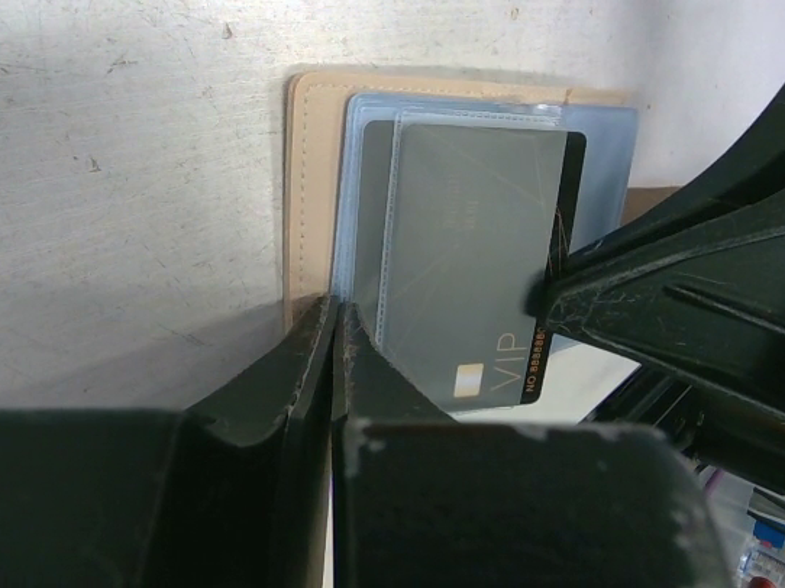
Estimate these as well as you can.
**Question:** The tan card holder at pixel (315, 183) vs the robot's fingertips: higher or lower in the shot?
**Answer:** Higher.

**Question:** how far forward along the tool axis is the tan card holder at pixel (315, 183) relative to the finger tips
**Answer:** 19 mm.

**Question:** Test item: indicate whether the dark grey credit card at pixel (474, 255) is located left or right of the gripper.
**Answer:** Right.

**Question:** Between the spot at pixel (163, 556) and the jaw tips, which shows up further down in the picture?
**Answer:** The spot at pixel (163, 556).

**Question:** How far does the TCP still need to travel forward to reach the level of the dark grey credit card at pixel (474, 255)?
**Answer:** 18 mm.

